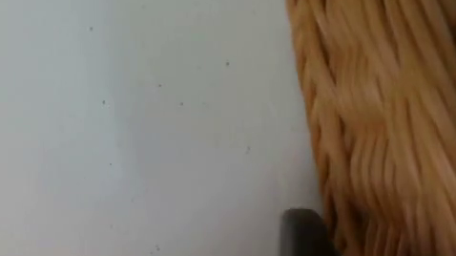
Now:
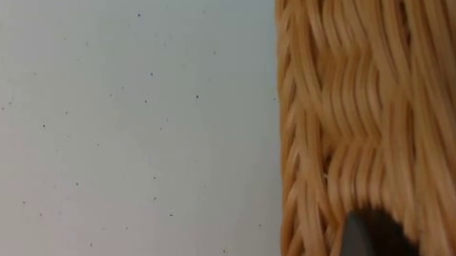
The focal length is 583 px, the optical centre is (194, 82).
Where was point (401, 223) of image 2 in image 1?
on the gripper
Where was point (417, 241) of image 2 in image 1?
on the gripper
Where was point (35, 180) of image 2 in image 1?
[172, 54]
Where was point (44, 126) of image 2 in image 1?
out of view
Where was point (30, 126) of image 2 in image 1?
out of view
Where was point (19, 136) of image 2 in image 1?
out of view
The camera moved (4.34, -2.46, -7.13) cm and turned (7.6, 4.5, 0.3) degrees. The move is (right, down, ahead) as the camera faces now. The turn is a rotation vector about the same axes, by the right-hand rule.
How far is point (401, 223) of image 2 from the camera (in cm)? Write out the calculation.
Same point in image 1: it moves with the camera, so can't triangulate
Depth ≈ 9.8 cm
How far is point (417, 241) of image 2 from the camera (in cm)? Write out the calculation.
Same point in image 1: it moves with the camera, so can't triangulate
Depth ≈ 9.3 cm
